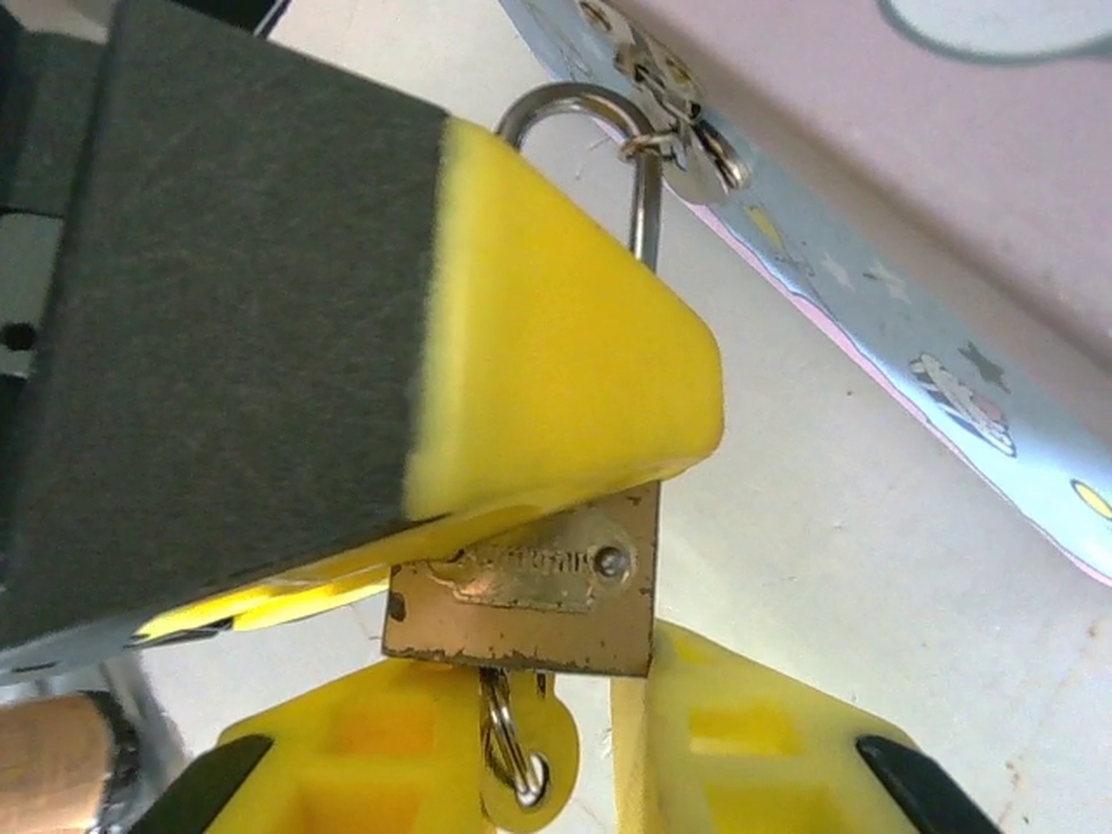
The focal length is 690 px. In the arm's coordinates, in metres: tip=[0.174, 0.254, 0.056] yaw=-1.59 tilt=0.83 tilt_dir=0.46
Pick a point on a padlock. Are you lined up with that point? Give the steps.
Padlock: pixel (532, 600)
Spot straight below the gripper: (562, 661)
Offset right in the image ≈ 0.008 m (measured parallel to the ground, though from here the point appears left of the landing spot)
Offset up in the image ≈ 0.008 m
Image right, in the arm's axes = (cos(yaw), sin(yaw)) = (cos(-1.59), sin(-1.59)) = (-0.019, -1.000)
Image up, in the arm's axes = (-sin(yaw), cos(yaw)) = (1.000, -0.019)
Move = offset right × image right + offset up × image up = 0.008 × (-0.019, -1.000) + 0.008 × (1.000, -0.019) = (0.008, -0.008) m
New position = tip + move = (0.174, 0.254) + (0.008, -0.008) = (0.182, 0.246) m
Length of the move = √(0.008² + (-0.008)²) = 0.011 m
Lined up (within 0.02 m)? 0.011 < 0.02, so yes
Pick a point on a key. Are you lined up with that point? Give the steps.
Key: pixel (523, 763)
Spot straight below the gripper: (562, 661)
Offset right in the image ≈ 0.000 m
Offset up in the image ≈ -0.012 m
Image right, in the arm's axes = (cos(yaw), sin(yaw)) = (cos(-1.59), sin(-1.59)) = (-0.019, -1.000)
Image up, in the arm's axes = (-sin(yaw), cos(yaw)) = (1.000, -0.019)
Move = offset right × image right + offset up × image up = 0.000 × (-0.019, -1.000) + (-0.012) × (1.000, -0.019) = (-0.012, 0.000) m
New position = tip + move = (0.174, 0.254) + (-0.012, 0.000) = (0.162, 0.254) m
Length of the move = √((-0.012)² + 0.000²) = 0.012 m
Lined up (within 0.02 m)? 0.012 < 0.02, so yes
